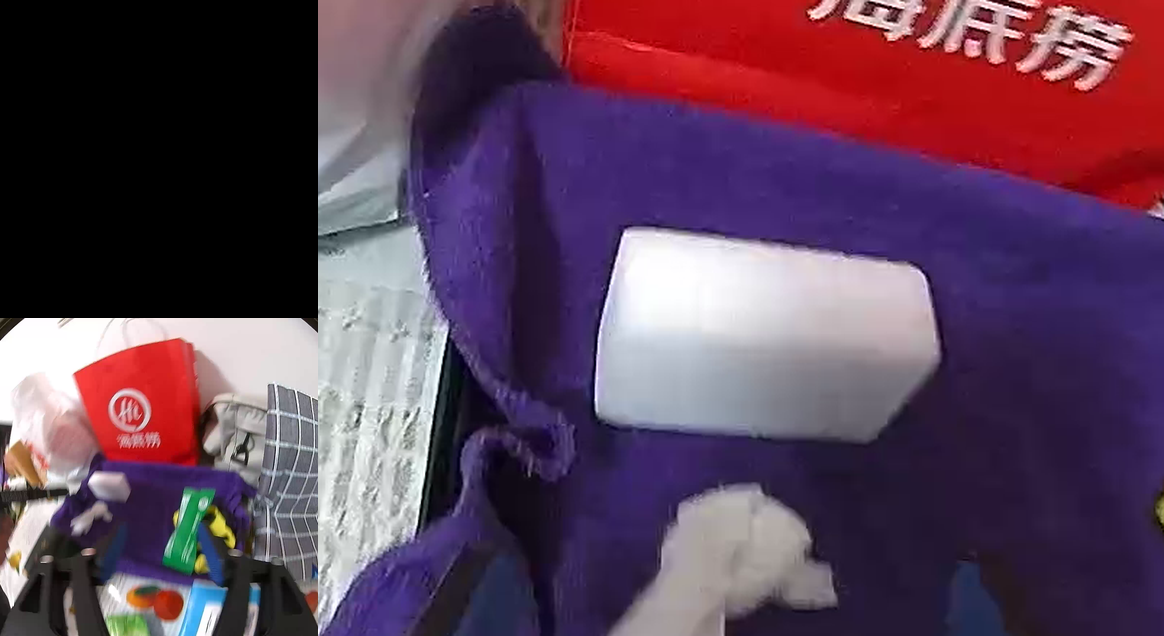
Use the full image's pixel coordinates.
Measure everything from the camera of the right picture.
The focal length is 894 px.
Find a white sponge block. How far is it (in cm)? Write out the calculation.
Position in the image: (764, 350)
Edge pixels: (601, 322), (937, 365)
Size in the image = √((937 - 601)² + (365 - 322)²) = 339 px
True size ≈ 8.3 cm
Distance from the camera = focal length × true size / size in the image = 894 × 8.3 / 339 = 21.9 cm
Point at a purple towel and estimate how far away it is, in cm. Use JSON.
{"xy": [1098, 350], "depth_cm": 30.1}
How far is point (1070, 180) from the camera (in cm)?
29.4
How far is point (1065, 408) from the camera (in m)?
0.286
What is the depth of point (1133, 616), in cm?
25.1
